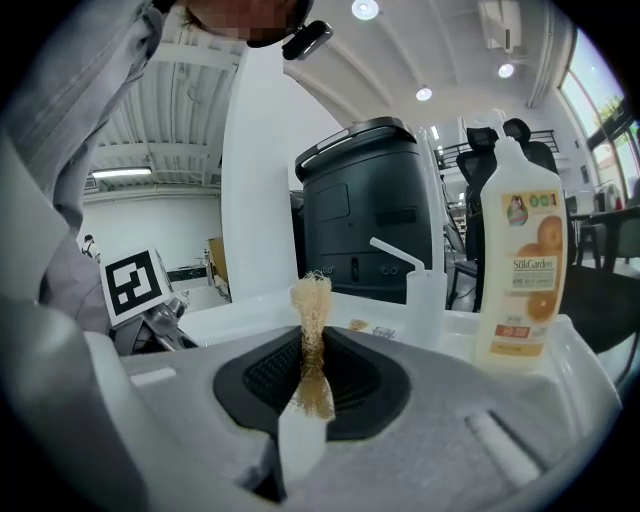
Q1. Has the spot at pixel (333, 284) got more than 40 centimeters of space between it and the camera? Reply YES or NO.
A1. YES

